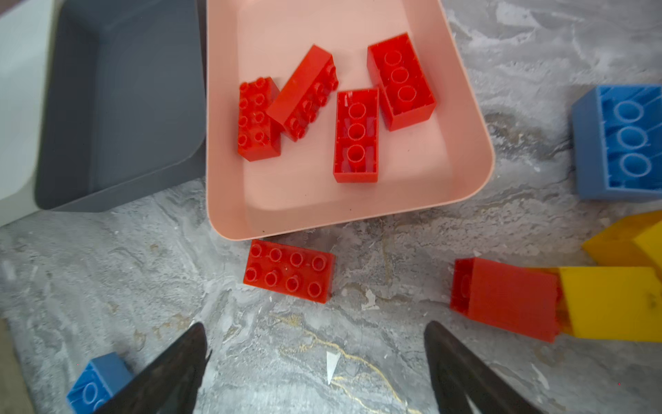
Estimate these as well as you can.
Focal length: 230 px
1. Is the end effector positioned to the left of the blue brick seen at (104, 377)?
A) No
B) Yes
A
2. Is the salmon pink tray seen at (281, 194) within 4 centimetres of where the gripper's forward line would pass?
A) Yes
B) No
A
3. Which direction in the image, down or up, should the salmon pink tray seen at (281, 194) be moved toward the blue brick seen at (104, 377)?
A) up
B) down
B
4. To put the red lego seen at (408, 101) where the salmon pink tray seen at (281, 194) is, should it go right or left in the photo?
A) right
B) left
B
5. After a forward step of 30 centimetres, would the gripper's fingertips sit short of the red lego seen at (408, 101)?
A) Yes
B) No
B
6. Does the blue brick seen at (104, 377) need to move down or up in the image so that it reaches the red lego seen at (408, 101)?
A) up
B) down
A
